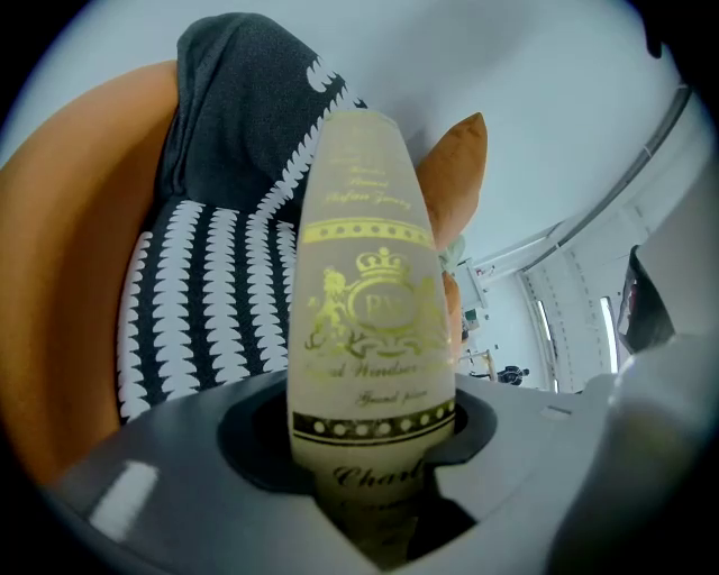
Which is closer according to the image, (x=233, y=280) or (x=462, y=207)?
(x=233, y=280)

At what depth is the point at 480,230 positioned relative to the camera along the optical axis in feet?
3.068

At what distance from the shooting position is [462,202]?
314 mm

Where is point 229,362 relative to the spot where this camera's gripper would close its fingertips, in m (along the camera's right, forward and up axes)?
(-0.174, 0.066, -0.049)

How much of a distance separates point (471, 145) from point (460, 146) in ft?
0.083

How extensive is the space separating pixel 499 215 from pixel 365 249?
1169 mm

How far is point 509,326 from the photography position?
3.692 meters

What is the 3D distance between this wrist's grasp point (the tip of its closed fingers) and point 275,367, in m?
0.186

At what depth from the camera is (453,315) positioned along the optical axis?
58.0cm

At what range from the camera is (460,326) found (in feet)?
1.972

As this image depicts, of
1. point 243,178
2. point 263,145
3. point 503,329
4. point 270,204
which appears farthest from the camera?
point 503,329

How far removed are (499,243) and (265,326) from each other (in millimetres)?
1762

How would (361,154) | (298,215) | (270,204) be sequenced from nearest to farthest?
(361,154), (270,204), (298,215)

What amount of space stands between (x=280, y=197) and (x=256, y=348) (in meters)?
0.288

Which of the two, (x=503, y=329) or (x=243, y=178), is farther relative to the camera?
(x=503, y=329)

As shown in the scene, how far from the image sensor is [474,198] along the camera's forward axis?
1.119 feet

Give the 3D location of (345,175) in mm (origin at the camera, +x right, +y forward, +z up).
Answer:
(-6, 69, 49)

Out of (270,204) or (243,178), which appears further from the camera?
(270,204)

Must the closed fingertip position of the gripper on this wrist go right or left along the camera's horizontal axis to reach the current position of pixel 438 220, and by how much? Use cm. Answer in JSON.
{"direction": "right", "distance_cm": 15.9}

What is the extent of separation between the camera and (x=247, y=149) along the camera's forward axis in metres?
0.198

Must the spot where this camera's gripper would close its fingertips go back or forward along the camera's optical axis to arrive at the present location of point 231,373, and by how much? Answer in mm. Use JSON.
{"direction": "forward", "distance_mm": 61}

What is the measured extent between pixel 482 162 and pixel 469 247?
1098 millimetres

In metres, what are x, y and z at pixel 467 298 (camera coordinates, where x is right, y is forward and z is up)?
(1.034, 1.438, -0.145)

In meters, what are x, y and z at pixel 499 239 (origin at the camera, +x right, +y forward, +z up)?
(1.178, 1.158, 0.363)

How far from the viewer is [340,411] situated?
0.045 metres

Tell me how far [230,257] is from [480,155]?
0.509 m

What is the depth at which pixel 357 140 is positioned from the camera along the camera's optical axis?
0.078m
